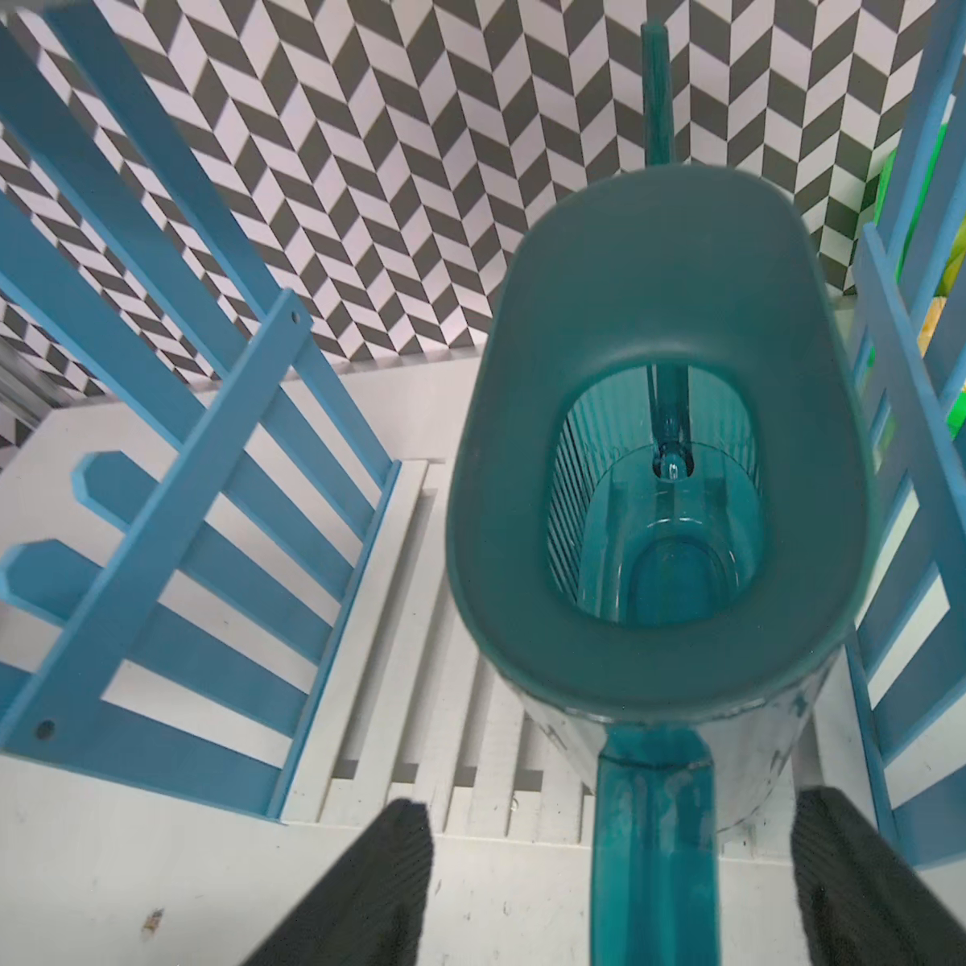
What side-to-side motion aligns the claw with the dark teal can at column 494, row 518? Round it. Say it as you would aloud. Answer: Left: two centimetres.
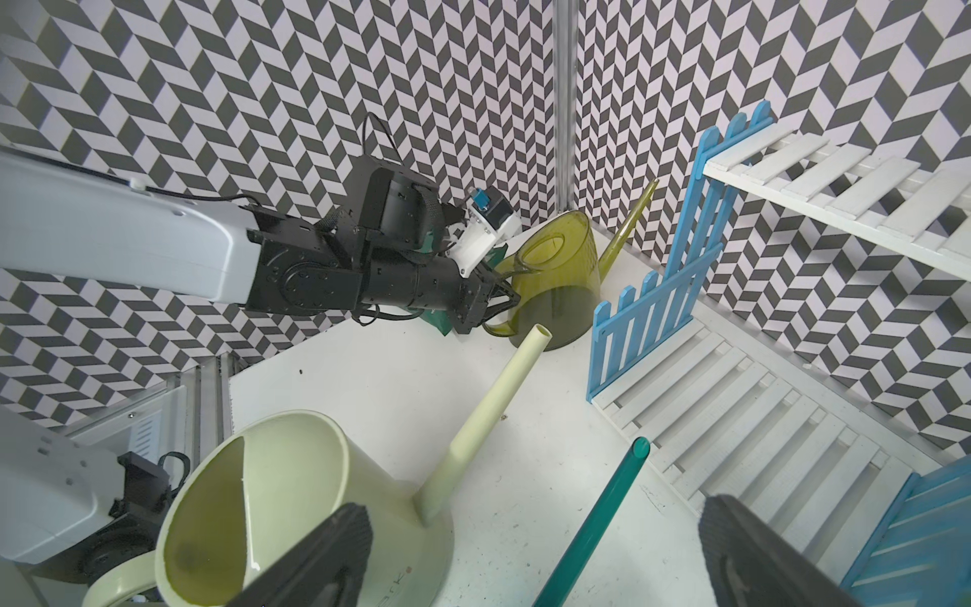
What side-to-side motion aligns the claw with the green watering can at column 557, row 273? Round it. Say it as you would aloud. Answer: Right: seven centimetres.
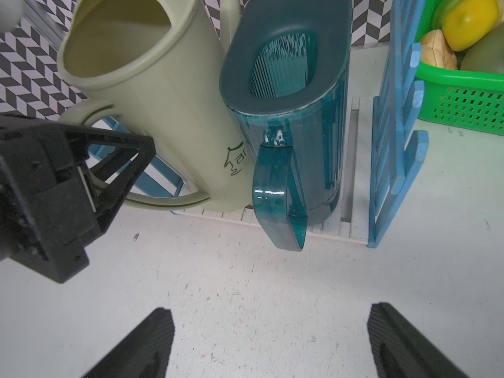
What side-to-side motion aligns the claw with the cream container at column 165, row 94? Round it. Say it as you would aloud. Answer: Left: seven centimetres.
